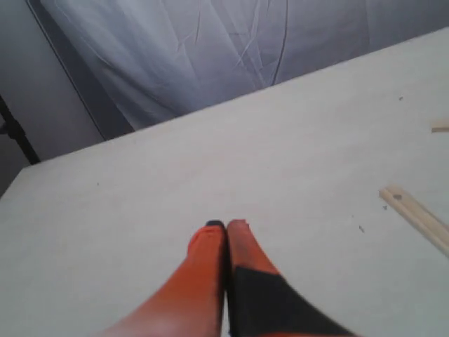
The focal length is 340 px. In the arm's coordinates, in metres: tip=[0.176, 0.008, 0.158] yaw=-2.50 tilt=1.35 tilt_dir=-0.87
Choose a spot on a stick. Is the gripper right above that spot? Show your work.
Stick: at (414, 214)
Going straight down, the gripper lands: below the image
Offset right in the image ≈ 0.137 m
Offset up in the image ≈ 0.161 m
Image right, in the arm's axes = (cos(yaw), sin(yaw)) = (cos(-2.50), sin(-2.50)) = (-0.801, -0.598)
Image up, in the arm's axes = (-sin(yaw), cos(yaw)) = (0.598, -0.801)
Move = offset right · image right + offset up · image up = 0.137 · (-0.801, -0.598) + 0.161 · (0.598, -0.801) = (-0.013, -0.211) m
Target = tip + move = (0.176, 0.008) + (-0.013, -0.211) = (0.163, -0.203) m
Length of the move = √((-0.013)² + (-0.211)²) = 0.211 m
Lined up (within 0.02 m)? 0.211 ≥ 0.02, so no
